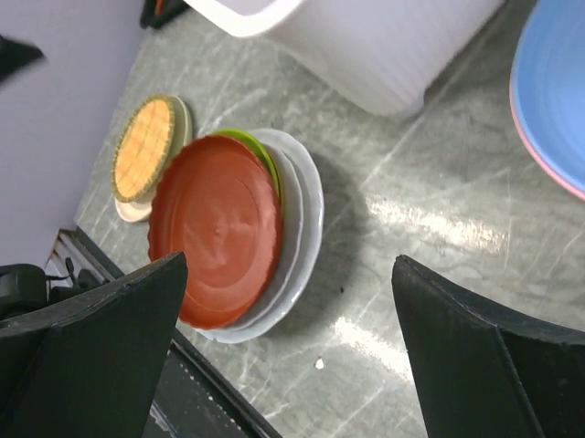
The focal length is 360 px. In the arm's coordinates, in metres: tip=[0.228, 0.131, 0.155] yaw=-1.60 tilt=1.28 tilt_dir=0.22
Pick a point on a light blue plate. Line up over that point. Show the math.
Light blue plate: at (547, 81)
Where the gripper would land: (428, 292)
Offset right in the picture ~ 0.098 m
Offset up in the picture ~ 0.125 m
Picture right, in the arm's axes = (cos(yaw), sin(yaw)) = (cos(-1.60), sin(-1.60)) = (-0.029, -1.000)
Picture up, in the arm's axes = (-sin(yaw), cos(yaw)) = (1.000, -0.029)
Move = offset right * picture right + offset up * picture up = 0.098 * (-0.029, -1.000) + 0.125 * (1.000, -0.029) = (0.122, -0.102) m
Goal = tip + move = (0.228, 0.131) + (0.122, -0.102) = (0.350, 0.029) m
Distance to move = sqrt(0.122**2 + (-0.102)**2) = 0.159 m
Lined up before moving (within 0.02 m)? 0.159 >= 0.02, so no
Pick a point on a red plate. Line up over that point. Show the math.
Red plate: at (216, 210)
Where the gripper would land: (428, 292)
Offset right in the picture ~ -0.170 m
Offset up in the picture ~ 0.084 m
Picture right, in the arm's axes = (cos(yaw), sin(yaw)) = (cos(-1.60), sin(-1.60)) = (-0.029, -1.000)
Picture up, in the arm's axes = (-sin(yaw), cos(yaw)) = (1.000, -0.029)
Move = offset right * picture right + offset up * picture up = -0.170 * (-0.029, -1.000) + 0.084 * (1.000, -0.029) = (0.089, 0.168) m
Goal = tip + move = (0.228, 0.131) + (0.089, 0.168) = (0.317, 0.299) m
Distance to move = sqrt(0.089**2 + 0.168**2) = 0.190 m
Lined up before moving (within 0.02 m)? 0.190 >= 0.02, so no
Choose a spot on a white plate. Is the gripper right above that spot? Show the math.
White plate: at (279, 140)
Where the gripper would land: (428, 292)
Offset right in the picture ~ -0.108 m
Offset up in the picture ~ 0.145 m
Picture right, in the arm's axes = (cos(yaw), sin(yaw)) = (cos(-1.60), sin(-1.60)) = (-0.029, -1.000)
Picture up, in the arm's axes = (-sin(yaw), cos(yaw)) = (1.000, -0.029)
Move = offset right * picture right + offset up * picture up = -0.108 * (-0.029, -1.000) + 0.145 * (1.000, -0.029) = (0.148, 0.104) m
Goal = tip + move = (0.228, 0.131) + (0.148, 0.104) = (0.376, 0.235) m
Distance to move = sqrt(0.148**2 + 0.104**2) = 0.181 m
Lined up (within 0.02 m)? 0.181 >= 0.02, so no
